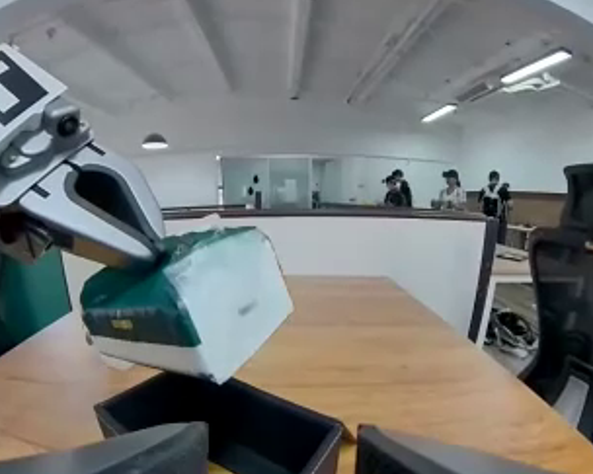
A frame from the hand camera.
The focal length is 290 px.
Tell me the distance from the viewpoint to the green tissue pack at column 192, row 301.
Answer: 14.4 centimetres.
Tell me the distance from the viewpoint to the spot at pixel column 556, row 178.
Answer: 387.7 centimetres.
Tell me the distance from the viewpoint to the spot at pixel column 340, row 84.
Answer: 582.7 centimetres.
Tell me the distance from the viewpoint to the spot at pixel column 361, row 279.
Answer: 108.4 centimetres.
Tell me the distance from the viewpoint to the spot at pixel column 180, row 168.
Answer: 601.6 centimetres.
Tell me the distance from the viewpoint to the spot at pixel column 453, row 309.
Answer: 119.8 centimetres.
